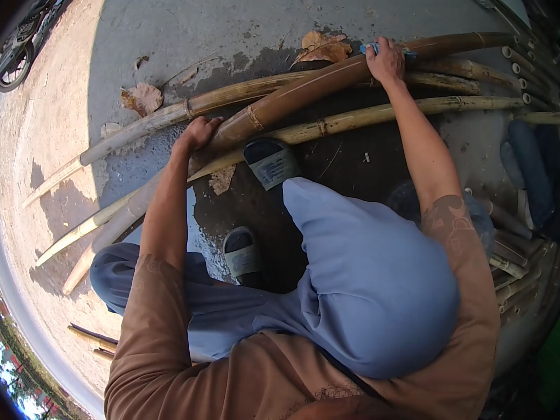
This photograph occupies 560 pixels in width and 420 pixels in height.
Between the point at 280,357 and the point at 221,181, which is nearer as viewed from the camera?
the point at 280,357

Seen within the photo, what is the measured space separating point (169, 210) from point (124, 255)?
0.126 m

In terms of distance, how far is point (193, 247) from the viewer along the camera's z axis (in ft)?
2.197

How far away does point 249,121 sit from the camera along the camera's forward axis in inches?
18.85

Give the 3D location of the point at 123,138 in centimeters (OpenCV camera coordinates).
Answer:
(-53.1, -24.4, 55.8)

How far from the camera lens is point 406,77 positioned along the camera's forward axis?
486mm

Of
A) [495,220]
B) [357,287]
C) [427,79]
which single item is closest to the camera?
[357,287]

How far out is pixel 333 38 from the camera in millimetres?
540

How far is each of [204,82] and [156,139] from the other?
24.7cm

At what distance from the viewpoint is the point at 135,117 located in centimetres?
59.5

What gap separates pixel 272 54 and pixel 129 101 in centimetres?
52.6

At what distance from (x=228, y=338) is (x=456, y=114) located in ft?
3.461

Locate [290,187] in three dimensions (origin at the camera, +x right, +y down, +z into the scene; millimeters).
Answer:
(17, -35, 337)

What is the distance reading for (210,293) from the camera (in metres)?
0.442

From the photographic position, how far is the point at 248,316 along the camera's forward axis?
0.392 m

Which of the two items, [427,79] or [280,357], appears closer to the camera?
[280,357]

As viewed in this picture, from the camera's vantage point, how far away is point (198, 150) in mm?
496

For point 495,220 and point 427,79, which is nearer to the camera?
point 427,79

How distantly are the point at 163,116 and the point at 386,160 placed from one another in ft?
2.347

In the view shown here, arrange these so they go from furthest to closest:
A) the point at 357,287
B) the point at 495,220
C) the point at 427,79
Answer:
the point at 495,220 → the point at 427,79 → the point at 357,287

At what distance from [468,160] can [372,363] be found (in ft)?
3.177

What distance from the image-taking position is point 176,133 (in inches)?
24.03

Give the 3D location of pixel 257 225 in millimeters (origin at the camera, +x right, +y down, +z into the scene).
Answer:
(-70, 47, 662)
